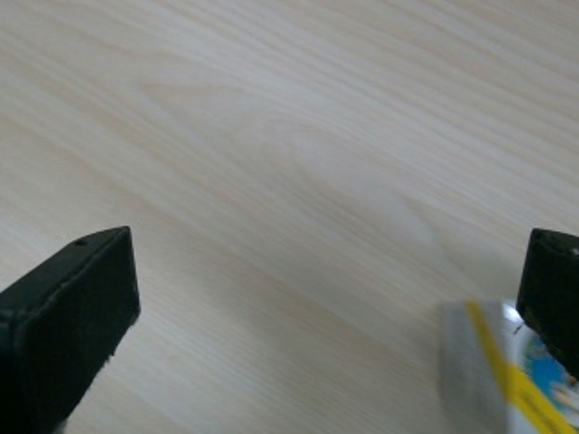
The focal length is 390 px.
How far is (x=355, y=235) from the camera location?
0.200 metres

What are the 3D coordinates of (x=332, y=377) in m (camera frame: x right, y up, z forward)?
(0.020, -0.076, 0.186)

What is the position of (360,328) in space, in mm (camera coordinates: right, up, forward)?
(35, -54, 190)

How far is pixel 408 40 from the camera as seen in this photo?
0.224 meters

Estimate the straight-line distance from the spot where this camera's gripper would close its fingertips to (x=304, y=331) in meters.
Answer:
0.092

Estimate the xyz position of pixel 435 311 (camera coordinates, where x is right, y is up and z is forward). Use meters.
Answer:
(0.071, -0.046, 0.191)

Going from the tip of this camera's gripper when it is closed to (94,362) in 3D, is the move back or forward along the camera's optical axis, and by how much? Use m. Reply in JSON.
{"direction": "back", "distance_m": 0.040}

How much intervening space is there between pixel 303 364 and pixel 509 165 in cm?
14.8

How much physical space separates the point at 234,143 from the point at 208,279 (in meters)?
0.073

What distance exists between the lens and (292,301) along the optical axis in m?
0.194

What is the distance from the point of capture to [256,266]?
19.8 cm

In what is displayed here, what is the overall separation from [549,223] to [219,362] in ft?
0.589

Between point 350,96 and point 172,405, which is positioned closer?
point 172,405

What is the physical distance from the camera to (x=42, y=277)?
68 mm

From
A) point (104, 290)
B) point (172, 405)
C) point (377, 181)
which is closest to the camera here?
point (104, 290)

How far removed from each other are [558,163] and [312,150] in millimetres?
131

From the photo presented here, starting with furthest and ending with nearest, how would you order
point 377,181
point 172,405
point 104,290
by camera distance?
point 377,181 → point 172,405 → point 104,290

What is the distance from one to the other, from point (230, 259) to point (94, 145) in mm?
98

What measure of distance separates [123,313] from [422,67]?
20.5cm

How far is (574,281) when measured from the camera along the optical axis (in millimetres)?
73

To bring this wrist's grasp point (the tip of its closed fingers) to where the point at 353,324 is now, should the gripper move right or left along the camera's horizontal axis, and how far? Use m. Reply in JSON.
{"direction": "right", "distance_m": 0.021}

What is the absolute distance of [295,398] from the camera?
18.4 centimetres

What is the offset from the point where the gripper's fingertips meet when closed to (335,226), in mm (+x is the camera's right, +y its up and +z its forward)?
(14, 1, 89)

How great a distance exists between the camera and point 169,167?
21.0cm

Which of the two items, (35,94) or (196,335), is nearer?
(196,335)

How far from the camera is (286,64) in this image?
22.3 cm

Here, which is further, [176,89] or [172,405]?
[176,89]
